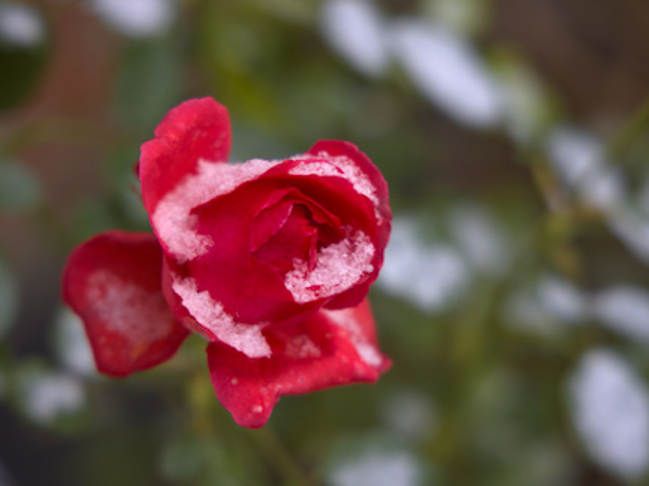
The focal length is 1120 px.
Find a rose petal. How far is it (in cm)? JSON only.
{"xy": [296, 362], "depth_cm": 19.0}
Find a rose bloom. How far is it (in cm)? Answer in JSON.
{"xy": [240, 265], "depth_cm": 18.6}
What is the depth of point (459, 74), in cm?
32.8
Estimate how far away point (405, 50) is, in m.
0.32
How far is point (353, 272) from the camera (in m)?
0.18
